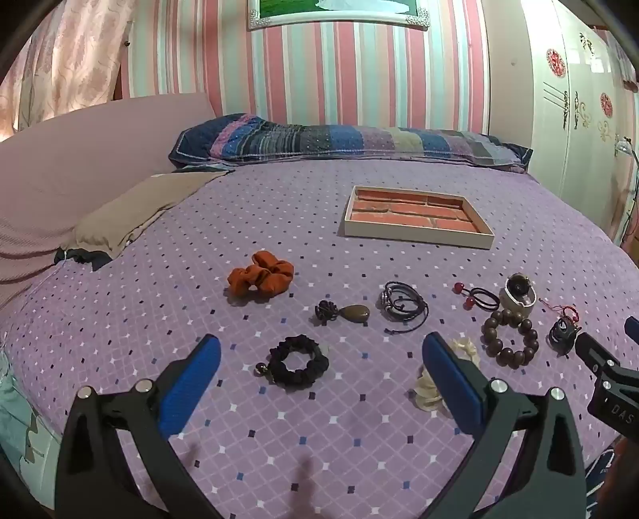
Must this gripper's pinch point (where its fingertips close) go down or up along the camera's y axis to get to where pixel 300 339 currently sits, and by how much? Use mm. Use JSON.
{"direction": "down", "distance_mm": 53}

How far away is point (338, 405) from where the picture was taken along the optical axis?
0.22 meters

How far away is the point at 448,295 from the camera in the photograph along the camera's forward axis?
33.6 centimetres

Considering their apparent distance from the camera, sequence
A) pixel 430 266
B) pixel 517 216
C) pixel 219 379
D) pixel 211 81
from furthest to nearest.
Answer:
pixel 211 81
pixel 517 216
pixel 430 266
pixel 219 379

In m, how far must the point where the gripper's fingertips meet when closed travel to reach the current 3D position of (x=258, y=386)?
0.16

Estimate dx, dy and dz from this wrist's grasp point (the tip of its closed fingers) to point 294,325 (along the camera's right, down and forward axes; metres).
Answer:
(-0.032, 0.047, 0.177)

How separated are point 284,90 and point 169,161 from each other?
3.287 feet

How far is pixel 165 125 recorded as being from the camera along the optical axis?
3.568 ft

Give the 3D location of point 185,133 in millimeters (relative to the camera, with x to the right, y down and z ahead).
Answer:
(-813, -781, 1188)

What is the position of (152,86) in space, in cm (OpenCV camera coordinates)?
(-105.3, -111.1, 97.5)

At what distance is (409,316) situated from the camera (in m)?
0.30

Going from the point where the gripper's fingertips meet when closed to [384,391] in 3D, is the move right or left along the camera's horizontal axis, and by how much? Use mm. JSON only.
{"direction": "right", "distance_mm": 69}

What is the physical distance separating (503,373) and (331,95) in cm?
188.9

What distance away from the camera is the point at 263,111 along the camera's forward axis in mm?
1613

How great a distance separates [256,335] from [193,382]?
223mm

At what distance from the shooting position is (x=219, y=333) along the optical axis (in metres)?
0.29

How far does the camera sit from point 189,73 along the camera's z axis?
51.23 inches

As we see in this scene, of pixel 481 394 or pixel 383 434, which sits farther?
pixel 383 434

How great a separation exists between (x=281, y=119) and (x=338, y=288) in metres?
1.74

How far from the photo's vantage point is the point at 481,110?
1.39 meters

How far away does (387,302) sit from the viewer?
0.32 meters

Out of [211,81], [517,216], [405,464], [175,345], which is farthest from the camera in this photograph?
[211,81]

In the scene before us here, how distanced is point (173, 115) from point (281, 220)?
1.29 m

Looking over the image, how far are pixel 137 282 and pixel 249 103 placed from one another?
175.2cm

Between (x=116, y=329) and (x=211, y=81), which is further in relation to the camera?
(x=211, y=81)

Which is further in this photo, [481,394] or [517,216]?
[517,216]

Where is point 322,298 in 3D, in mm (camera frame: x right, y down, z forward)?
(4, 52, 347)
